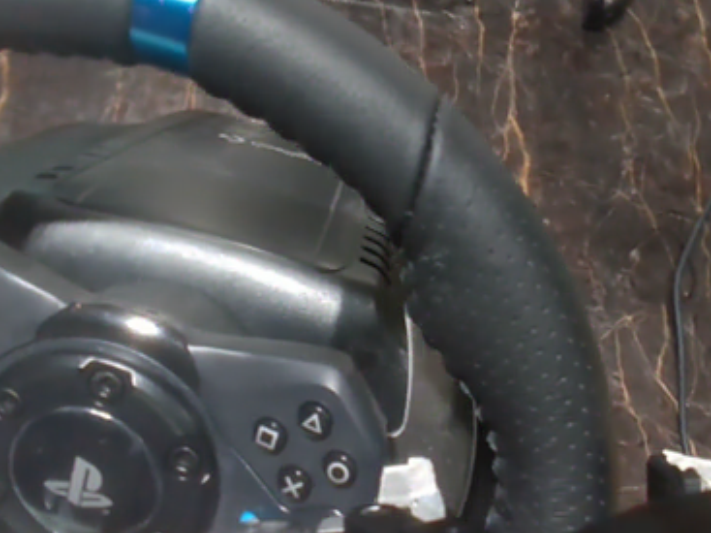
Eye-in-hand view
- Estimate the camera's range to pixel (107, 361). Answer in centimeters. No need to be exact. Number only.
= 23
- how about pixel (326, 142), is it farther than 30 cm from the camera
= nope
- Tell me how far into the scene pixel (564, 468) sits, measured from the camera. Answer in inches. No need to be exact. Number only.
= 8
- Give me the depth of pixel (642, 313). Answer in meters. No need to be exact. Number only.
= 0.46
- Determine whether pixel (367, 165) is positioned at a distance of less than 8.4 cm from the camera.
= nope
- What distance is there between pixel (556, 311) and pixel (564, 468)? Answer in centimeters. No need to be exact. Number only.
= 4
